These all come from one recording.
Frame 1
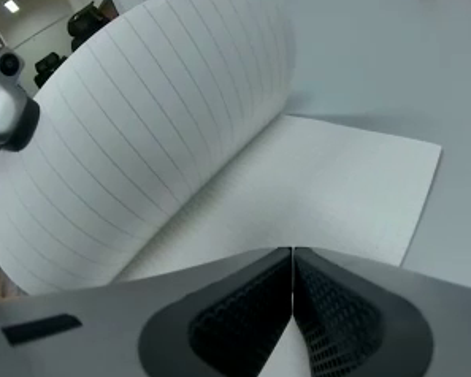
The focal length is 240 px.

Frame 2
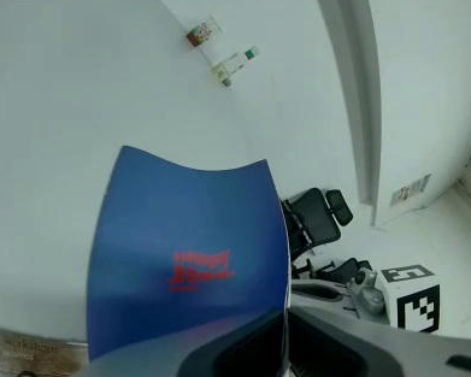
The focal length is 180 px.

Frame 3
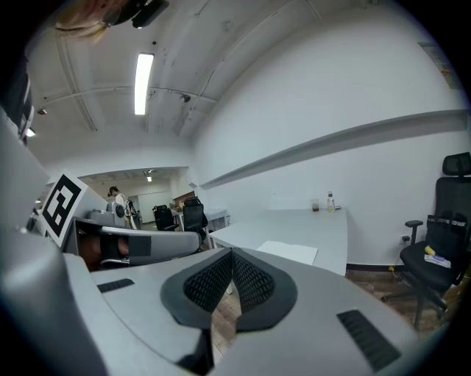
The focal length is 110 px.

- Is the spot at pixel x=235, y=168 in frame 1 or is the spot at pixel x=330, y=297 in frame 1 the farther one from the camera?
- That would be the spot at pixel x=235, y=168 in frame 1.
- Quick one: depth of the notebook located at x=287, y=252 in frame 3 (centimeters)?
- Estimated at 49.1 cm.
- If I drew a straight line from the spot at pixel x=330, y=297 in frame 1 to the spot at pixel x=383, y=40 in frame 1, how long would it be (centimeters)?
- Best guess: 34.7 cm.
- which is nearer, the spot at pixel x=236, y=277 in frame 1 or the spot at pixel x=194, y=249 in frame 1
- Closer: the spot at pixel x=236, y=277 in frame 1
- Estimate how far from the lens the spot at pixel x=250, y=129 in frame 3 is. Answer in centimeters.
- Roughly 148.5 cm.
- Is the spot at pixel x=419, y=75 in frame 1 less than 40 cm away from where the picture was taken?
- Yep
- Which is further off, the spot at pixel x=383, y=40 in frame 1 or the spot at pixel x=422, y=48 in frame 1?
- My answer is the spot at pixel x=383, y=40 in frame 1.
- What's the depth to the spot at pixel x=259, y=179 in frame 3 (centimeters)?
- Approximately 170.3 cm.
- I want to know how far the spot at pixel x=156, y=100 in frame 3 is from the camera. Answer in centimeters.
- It's about 157.2 cm away.
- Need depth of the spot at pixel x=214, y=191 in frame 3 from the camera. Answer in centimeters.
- Somewhere near 279.9 cm.
